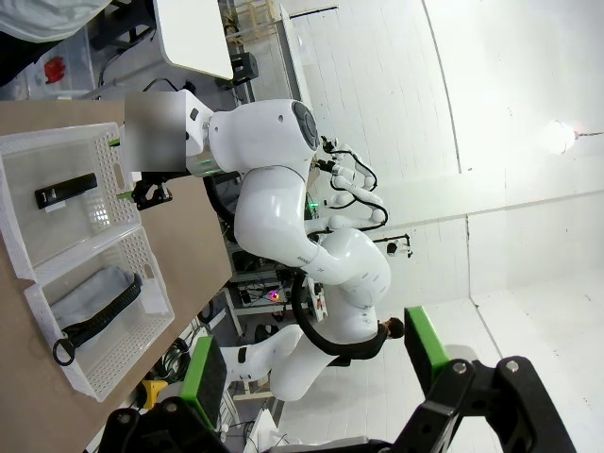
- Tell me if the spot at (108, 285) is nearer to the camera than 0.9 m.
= yes
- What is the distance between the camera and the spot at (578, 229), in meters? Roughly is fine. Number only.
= 3.07
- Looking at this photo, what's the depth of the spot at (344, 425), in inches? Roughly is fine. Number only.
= 103
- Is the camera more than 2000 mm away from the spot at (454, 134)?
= yes
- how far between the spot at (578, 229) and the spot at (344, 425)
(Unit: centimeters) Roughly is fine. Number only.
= 341
